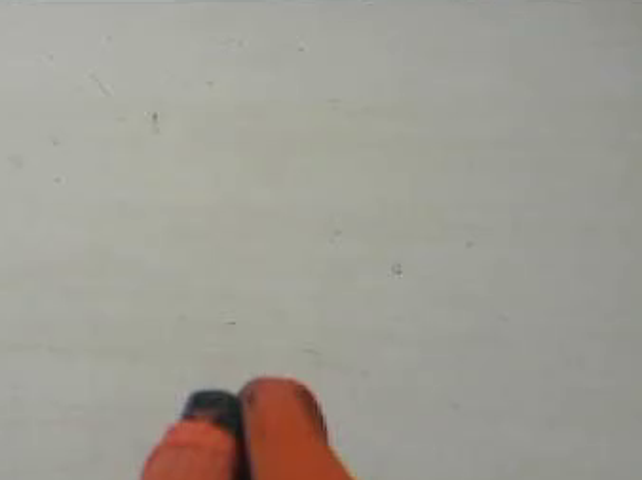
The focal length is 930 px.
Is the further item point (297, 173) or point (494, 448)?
point (297, 173)

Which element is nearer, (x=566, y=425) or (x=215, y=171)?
(x=566, y=425)

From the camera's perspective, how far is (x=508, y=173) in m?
0.516

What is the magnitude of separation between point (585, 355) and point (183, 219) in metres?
0.196

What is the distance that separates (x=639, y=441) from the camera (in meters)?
0.366

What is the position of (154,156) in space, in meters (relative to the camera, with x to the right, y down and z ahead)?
(-0.092, -0.046, 0.511)

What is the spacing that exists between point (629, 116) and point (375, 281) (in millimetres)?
232

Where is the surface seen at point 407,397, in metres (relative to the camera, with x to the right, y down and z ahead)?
(0.034, 0.062, 0.376)

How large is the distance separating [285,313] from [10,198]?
0.540 feet

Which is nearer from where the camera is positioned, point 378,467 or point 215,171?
point 378,467

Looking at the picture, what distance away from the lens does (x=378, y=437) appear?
14.10 inches

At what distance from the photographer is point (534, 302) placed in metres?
0.429

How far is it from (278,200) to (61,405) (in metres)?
0.169

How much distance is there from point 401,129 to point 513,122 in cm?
6.7

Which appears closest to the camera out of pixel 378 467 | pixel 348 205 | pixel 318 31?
pixel 378 467

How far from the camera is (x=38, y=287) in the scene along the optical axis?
41.5 cm

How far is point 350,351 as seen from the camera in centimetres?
39.5

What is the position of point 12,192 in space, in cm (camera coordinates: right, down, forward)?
(-16.0, -2.5, 47.4)

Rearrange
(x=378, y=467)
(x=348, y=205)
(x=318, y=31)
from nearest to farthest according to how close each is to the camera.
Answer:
(x=378, y=467), (x=348, y=205), (x=318, y=31)

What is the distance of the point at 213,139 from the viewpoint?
0.529 m

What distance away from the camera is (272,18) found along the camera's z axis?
671 mm

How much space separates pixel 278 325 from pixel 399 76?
0.255 m

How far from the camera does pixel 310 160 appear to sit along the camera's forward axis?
0.516 meters
